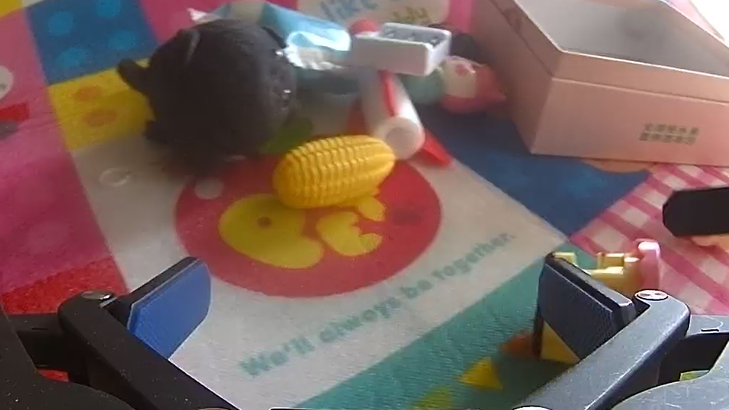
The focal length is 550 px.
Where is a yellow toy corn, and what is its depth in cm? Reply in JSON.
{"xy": [335, 170], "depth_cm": 25.1}
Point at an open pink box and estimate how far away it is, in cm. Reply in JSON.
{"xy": [624, 73], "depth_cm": 30.0}
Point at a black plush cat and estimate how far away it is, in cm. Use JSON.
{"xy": [218, 95], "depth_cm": 24.8}
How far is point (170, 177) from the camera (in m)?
0.269
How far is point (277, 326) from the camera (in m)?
0.196
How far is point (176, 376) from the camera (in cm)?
7.2
